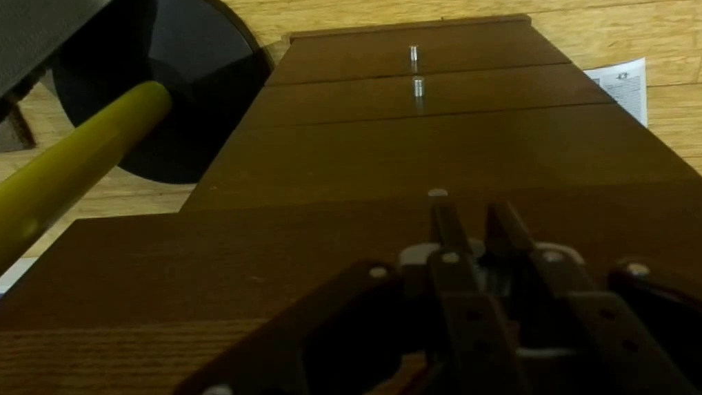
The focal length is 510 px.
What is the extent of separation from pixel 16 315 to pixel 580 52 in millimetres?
827

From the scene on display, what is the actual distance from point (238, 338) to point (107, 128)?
58.4cm

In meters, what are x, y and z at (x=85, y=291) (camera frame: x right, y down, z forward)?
(-0.099, 0.035, 0.197)

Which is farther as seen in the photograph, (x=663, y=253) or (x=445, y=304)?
(x=663, y=253)

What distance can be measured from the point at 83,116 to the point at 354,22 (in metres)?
0.478

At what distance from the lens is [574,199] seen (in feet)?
0.694

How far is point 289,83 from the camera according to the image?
578 mm

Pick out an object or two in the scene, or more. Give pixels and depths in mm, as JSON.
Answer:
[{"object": "white sheet", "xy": [625, 86], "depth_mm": 813}, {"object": "knob", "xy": [419, 88], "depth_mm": 515}]

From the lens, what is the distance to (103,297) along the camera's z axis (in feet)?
0.632

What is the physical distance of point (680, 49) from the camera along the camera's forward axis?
0.783 meters

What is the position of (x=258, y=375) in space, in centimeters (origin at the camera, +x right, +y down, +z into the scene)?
(-1.6, 3.1, 9.0)

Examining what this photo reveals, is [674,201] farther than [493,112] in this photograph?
No

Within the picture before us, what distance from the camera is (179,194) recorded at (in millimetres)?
986

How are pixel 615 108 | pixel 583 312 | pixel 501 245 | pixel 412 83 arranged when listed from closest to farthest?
pixel 583 312 < pixel 501 245 < pixel 615 108 < pixel 412 83

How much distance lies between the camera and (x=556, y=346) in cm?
10.4

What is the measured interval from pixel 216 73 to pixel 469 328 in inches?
30.52

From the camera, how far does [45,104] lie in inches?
35.66

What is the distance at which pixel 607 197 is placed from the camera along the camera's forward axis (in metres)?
0.211
